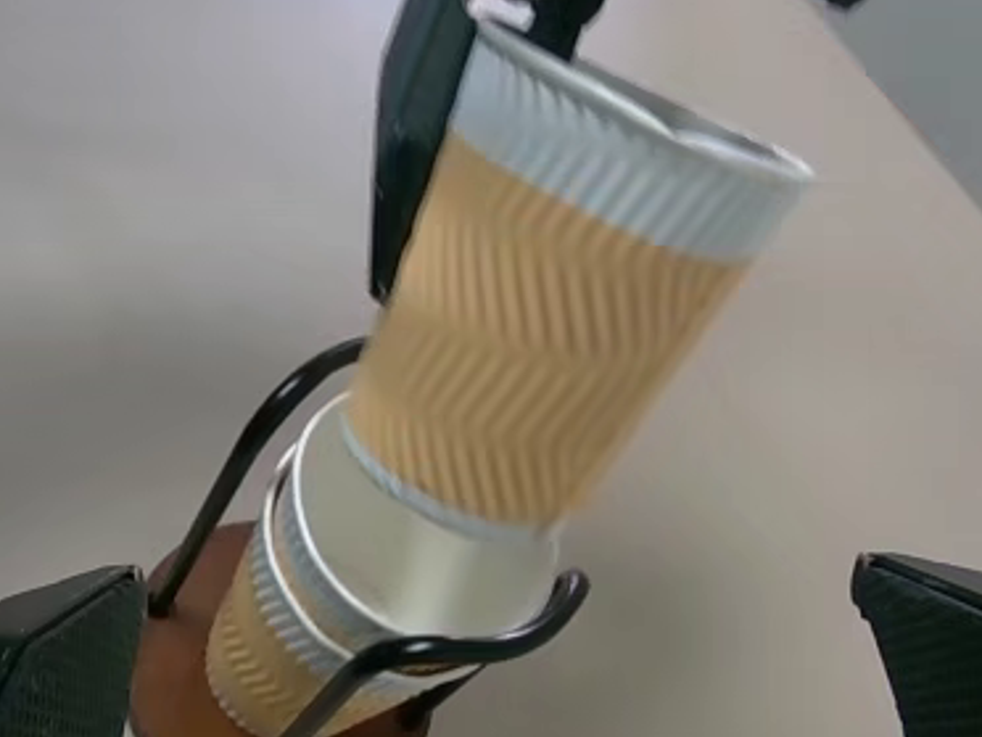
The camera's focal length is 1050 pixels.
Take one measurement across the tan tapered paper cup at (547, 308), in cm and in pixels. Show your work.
Actual size ≈ 5.6 cm
Edge pixels: (410, 248), (676, 365)
Apparent size = sqrt((676 - 410)^2 + (365 - 248)^2) = 291 px
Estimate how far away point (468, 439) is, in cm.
21.1
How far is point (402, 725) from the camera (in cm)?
33.9
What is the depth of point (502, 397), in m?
0.203
